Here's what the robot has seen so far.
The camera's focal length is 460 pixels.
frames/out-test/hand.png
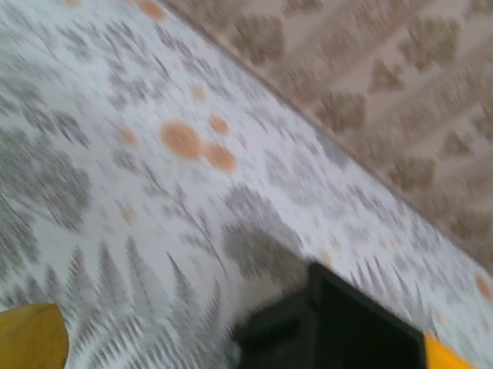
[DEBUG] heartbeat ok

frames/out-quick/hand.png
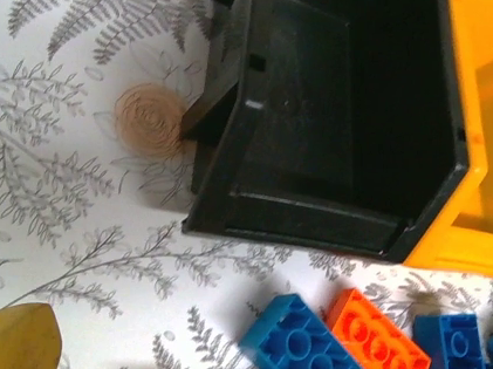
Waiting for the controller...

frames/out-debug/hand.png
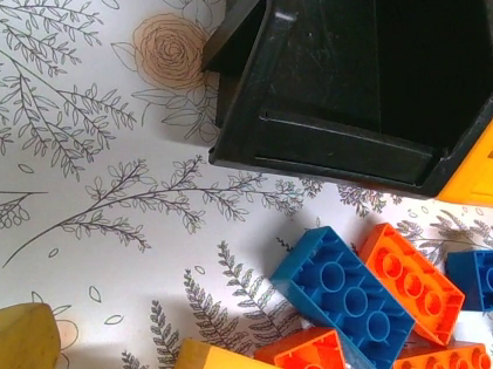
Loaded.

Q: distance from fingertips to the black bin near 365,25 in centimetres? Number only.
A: 22.5
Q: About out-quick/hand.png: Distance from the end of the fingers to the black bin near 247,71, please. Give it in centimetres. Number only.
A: 9.8
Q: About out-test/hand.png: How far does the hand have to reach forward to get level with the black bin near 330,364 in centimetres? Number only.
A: 18.8
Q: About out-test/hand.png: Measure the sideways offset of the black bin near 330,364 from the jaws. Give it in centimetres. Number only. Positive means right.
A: +4.2
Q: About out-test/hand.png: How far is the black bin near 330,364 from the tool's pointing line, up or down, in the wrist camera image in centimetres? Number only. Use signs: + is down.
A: +24.3
